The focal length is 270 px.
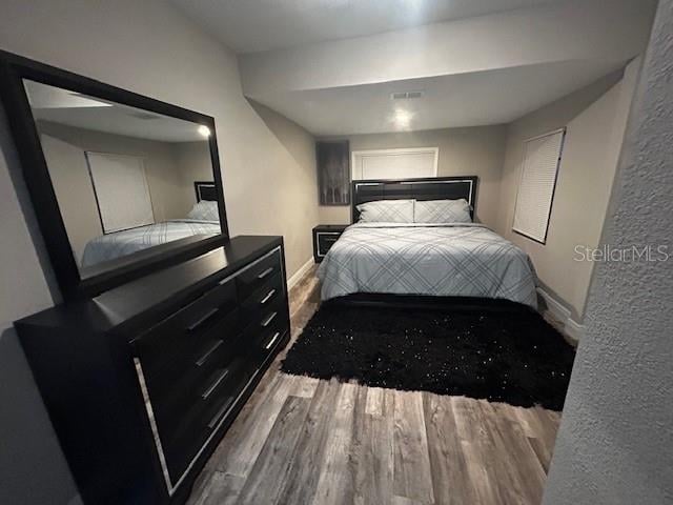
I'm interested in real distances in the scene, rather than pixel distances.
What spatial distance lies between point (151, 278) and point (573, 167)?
3.26 metres

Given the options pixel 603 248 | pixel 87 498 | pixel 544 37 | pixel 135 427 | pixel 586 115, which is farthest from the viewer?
pixel 586 115

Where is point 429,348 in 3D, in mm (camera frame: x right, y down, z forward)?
(713, 737, 2098)

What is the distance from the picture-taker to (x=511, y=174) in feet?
12.1

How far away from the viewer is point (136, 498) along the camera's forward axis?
1024 mm

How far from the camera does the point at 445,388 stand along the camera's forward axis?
5.67 feet

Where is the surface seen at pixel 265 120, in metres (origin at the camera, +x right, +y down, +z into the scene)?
(-0.70, -1.31, 2.71)

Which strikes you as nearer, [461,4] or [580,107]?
[461,4]

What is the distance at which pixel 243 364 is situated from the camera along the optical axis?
160 centimetres

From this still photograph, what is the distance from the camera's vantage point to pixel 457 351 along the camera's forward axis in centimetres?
205

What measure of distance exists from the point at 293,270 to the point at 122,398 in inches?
106

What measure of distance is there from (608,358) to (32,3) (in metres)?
2.05

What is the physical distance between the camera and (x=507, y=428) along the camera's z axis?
1.46 m

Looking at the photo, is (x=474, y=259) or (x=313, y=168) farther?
(x=313, y=168)

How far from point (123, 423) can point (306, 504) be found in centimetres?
79

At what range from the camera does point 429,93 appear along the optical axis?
92.8 inches

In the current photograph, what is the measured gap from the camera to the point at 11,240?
3.10 feet

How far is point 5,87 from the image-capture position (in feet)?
3.00

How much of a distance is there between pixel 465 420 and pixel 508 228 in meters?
3.01

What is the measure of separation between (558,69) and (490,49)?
1.77 ft

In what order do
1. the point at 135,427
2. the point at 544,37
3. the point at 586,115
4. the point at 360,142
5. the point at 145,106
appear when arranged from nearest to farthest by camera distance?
1. the point at 135,427
2. the point at 145,106
3. the point at 544,37
4. the point at 586,115
5. the point at 360,142

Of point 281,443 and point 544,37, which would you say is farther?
point 544,37

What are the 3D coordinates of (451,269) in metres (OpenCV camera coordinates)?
(1.05, 0.16, 2.51)
